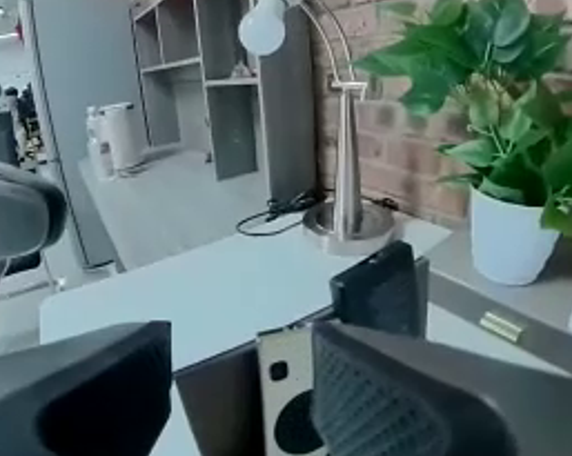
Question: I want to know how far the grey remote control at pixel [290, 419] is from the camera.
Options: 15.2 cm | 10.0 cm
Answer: 15.2 cm

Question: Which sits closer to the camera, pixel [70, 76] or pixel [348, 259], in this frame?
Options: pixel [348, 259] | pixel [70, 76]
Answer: pixel [348, 259]

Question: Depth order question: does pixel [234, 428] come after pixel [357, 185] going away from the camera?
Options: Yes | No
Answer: No

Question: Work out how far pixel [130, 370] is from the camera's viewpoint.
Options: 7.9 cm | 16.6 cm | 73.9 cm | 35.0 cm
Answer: 7.9 cm

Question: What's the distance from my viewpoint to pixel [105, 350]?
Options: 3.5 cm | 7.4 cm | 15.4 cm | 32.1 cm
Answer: 7.4 cm

